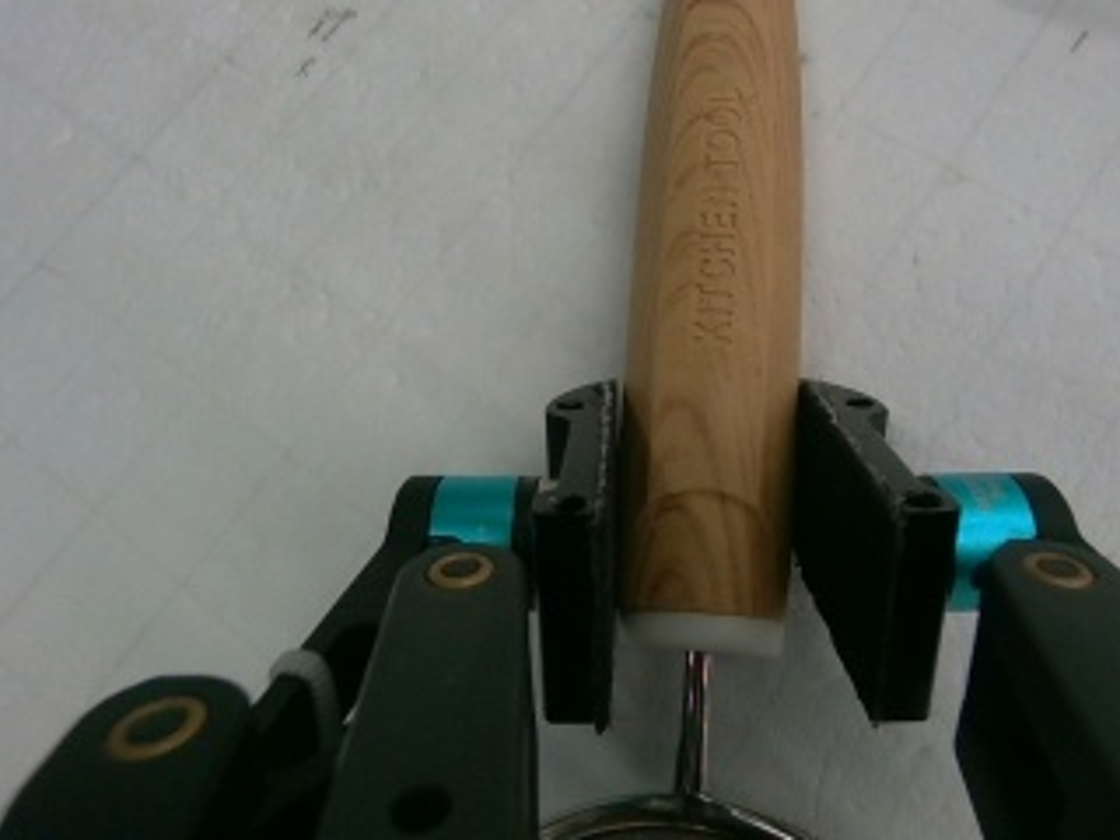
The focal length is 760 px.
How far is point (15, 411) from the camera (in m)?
0.123
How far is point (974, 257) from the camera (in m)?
0.114
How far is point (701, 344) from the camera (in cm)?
9.0
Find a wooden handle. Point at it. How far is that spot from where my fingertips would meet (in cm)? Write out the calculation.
Where the fingertips would meet: at (689, 463), depth ≈ 11.2 cm
Wooden handle: at (715, 302), depth ≈ 9.1 cm
Forward = object depth - fingertip depth = 9.1 - 11.2 = -2.1 cm
Right of the fingertips ≈ 0.2 cm
Down from the fingertips ≈ -2.1 cm
Distance = sqrt(forward^2 + right^2 + down^2) = sqrt((-2.1)^2 + 0.2^2 + (-2.1)^2) = 3.0 cm
